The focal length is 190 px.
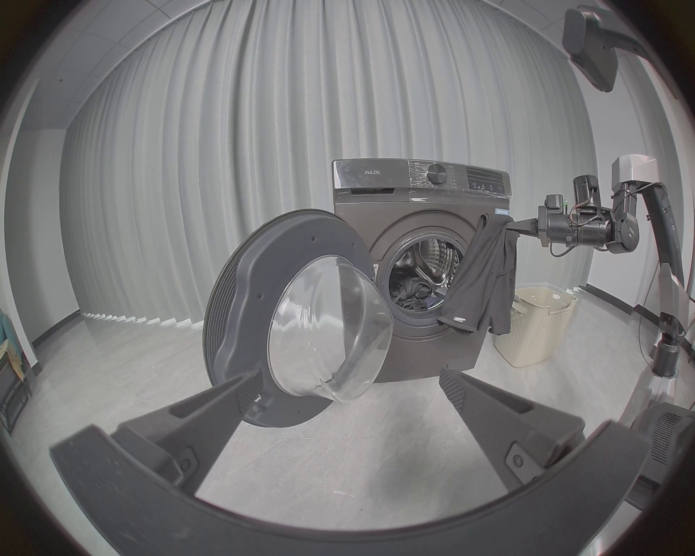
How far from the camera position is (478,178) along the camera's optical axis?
471 mm

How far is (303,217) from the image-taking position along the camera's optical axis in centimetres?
29.1

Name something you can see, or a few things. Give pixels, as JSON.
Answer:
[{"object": "cream laundry basket", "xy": [538, 318]}]

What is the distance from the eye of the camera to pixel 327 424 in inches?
22.71

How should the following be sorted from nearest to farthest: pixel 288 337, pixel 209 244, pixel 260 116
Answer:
pixel 288 337 → pixel 260 116 → pixel 209 244

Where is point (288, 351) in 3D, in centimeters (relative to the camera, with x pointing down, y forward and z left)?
(11.6, 27.4, 9.2)

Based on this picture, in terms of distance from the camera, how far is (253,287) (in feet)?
0.748

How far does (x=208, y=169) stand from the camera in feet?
2.852

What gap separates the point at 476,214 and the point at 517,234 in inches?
8.71

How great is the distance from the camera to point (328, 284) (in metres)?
0.347

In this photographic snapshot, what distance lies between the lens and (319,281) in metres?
0.329

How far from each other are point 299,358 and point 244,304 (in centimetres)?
12.4

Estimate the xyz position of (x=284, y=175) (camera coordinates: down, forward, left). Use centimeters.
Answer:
(-56.9, 94.2, 35.1)

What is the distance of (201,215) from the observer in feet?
3.113

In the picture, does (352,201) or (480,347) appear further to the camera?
(480,347)

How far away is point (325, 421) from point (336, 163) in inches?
34.01

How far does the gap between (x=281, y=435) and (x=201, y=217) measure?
4.028 ft

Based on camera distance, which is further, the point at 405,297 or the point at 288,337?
the point at 405,297
